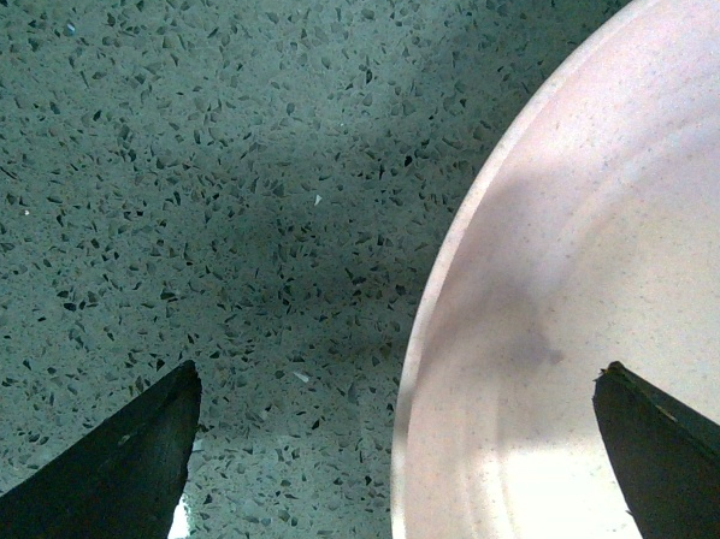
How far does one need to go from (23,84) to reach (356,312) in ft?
0.31

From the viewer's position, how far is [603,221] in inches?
4.60

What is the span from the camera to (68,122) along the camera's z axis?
0.362ft

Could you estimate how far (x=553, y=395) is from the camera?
0.12 m

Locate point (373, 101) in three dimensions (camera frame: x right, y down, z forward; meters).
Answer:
(0.003, -0.040, 0.115)

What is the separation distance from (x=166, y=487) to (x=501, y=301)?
0.08 meters

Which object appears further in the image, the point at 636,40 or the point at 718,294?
the point at 718,294

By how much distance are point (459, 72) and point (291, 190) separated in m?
0.05

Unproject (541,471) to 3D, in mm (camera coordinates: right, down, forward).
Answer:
(44, 49, 116)

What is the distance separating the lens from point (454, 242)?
0.283 feet

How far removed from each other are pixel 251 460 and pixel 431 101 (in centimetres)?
9.6

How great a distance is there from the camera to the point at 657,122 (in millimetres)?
114

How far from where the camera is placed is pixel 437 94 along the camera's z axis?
11.6cm

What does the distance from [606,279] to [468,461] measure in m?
0.06

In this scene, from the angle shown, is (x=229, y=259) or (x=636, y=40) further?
(x=229, y=259)

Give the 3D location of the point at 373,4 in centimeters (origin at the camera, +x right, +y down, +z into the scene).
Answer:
(0.3, -6.3, 11.4)

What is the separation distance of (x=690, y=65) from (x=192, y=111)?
4.43 inches

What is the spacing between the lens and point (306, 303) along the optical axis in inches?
4.51

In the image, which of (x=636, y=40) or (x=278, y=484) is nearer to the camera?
(x=636, y=40)

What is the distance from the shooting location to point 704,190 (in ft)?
0.39

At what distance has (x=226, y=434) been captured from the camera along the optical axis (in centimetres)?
11.4
